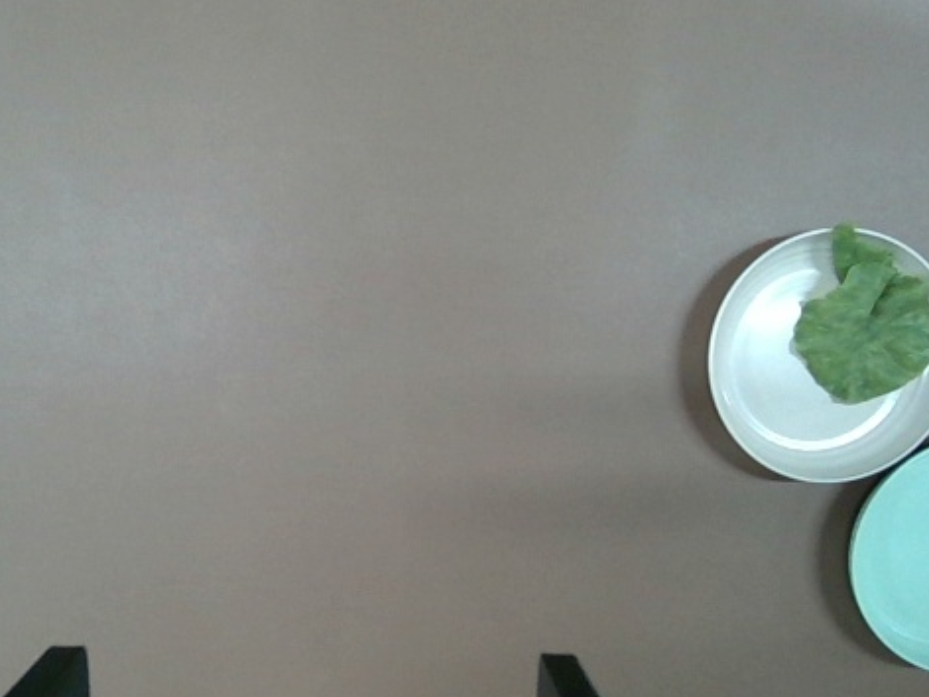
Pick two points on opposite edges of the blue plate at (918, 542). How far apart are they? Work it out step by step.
True size ≈ 17.3 cm
Edges: (918, 453), (918, 664)
Apparent size = 664 - 453 = 211 px
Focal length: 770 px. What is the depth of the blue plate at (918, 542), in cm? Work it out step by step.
Distance = focal length * true size / apparent size = 770 * 17.3 / 211 = 63.1 cm
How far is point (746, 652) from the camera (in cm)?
63.7
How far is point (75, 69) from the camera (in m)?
0.585
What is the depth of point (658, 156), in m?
0.594
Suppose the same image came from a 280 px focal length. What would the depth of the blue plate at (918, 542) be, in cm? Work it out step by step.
Distance = focal length * true size / apparent size = 280 * 17.3 / 211 = 23.0 cm
